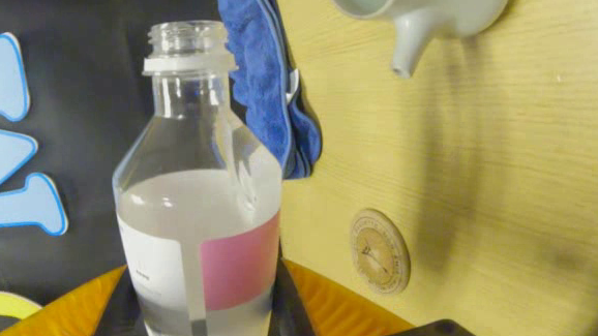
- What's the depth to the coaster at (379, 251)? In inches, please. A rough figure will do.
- approximately 13 inches
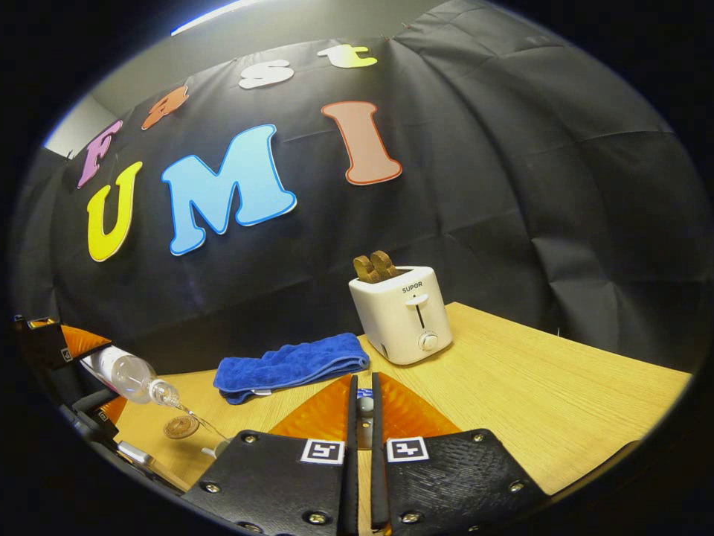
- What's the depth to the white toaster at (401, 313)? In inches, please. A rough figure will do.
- approximately 14 inches
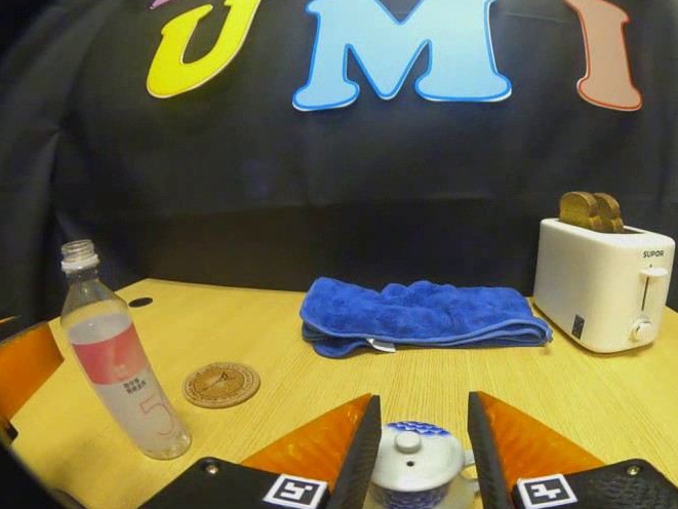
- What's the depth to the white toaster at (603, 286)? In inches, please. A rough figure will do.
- approximately 11 inches
